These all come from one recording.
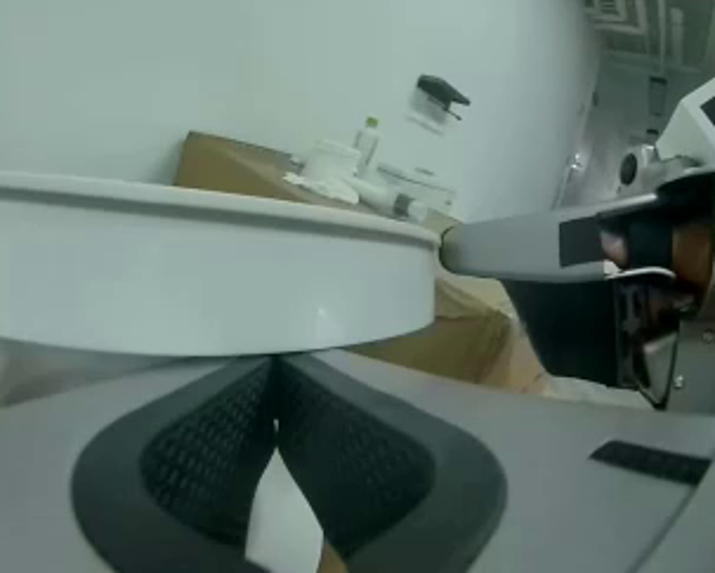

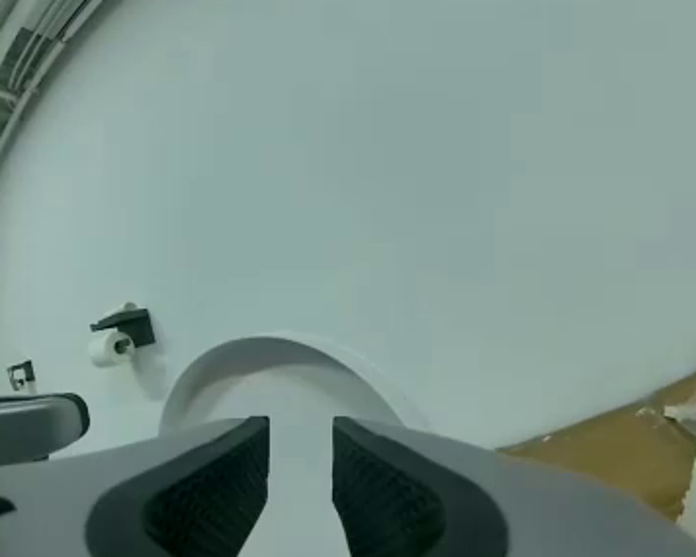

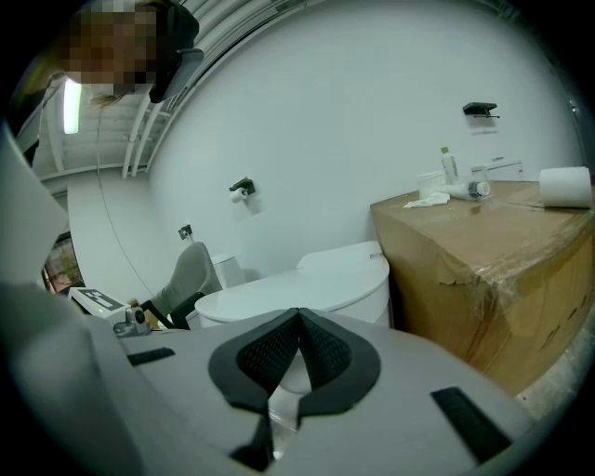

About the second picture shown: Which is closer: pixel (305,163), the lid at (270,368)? The lid at (270,368).
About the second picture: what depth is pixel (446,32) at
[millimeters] Around 464 millimetres.
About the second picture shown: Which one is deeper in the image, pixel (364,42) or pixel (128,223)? Pixel (128,223).
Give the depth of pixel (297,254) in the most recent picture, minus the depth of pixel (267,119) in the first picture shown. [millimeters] 137 millimetres.
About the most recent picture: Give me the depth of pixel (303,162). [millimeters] Around 817 millimetres.
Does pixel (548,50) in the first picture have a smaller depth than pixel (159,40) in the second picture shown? No.
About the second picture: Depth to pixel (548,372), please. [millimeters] Around 452 millimetres.
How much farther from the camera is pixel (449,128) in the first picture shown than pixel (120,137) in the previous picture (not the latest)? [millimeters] 857 millimetres.
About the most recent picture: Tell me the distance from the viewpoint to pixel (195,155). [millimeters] Around 1132 millimetres.
